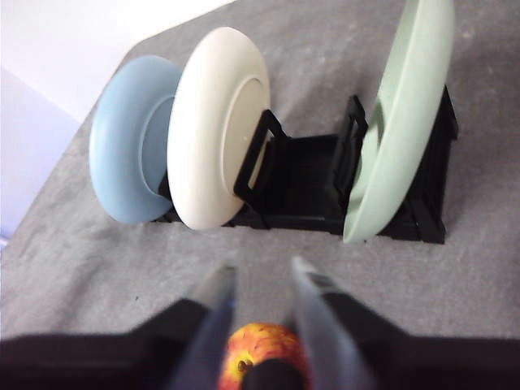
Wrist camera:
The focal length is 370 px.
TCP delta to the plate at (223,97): 0.036 m left, then 0.037 m up, then 0.201 m forward
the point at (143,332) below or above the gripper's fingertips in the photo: below
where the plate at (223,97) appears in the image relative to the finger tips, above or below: above
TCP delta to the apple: 0.006 m left, then 0.130 m down, then 0.111 m forward
